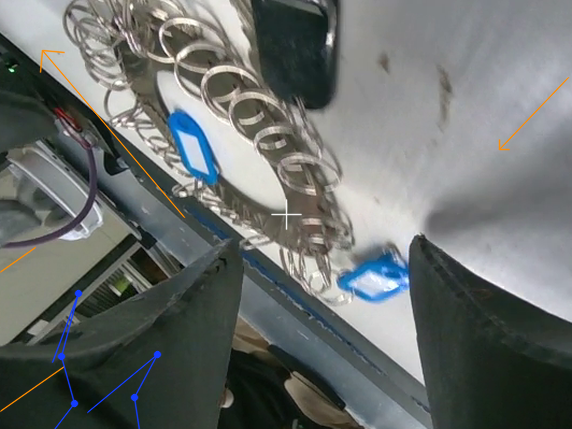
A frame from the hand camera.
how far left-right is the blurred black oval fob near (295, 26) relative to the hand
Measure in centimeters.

Left by 0.7 cm.

